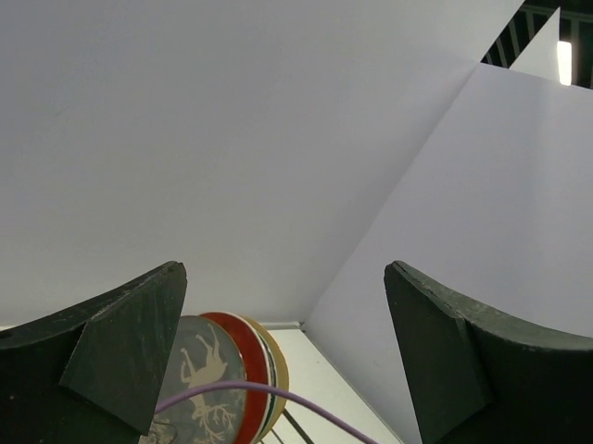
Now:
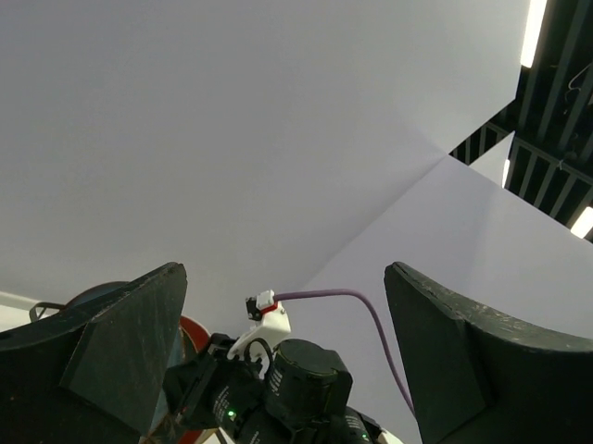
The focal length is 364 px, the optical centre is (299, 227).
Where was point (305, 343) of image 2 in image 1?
moved
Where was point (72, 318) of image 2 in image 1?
on the gripper
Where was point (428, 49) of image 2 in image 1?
out of view
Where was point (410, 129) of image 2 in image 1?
[424, 50]
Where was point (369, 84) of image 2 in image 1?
[356, 16]
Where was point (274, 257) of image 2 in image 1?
[314, 228]
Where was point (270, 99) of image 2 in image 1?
[250, 69]
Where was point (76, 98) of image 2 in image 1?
[56, 133]
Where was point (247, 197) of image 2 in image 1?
[264, 177]
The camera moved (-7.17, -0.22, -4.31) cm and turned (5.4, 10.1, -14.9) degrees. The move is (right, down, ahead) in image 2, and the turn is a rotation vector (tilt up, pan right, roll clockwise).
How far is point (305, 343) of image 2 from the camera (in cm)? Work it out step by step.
In image 1: it moved, so can't triangulate
Depth: about 34.9 cm
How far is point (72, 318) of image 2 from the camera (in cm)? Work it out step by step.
In image 1: it moves with the camera, so can't triangulate
Depth: about 8.7 cm
